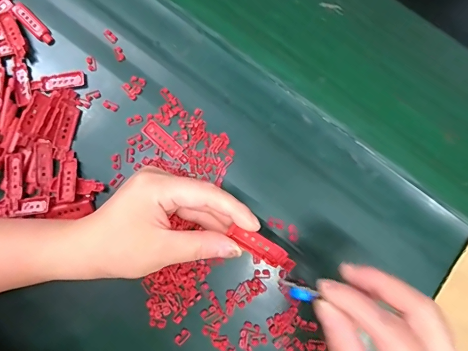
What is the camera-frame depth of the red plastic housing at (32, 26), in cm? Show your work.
Edges: (14, 5), (52, 43)
Physical span across the view ≈ 5.7 cm
Apparent span = sqrt((52 - 14)^2 + (43 - 5)^2) = 54 px
Focal length ≈ 350 px
Depth = focal length * physical span / apparent span = 350 * 5.7 / 54 = 36.9 cm
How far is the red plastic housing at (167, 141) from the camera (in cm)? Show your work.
Edges: (145, 123), (187, 162)
Physical span across the view ≈ 5.7 cm
Apparent span = sqrt((187 - 145)^2 + (162 - 123)^2) = 57 px
Depth = focal length * physical span / apparent span = 350 * 5.7 / 57 = 35.0 cm
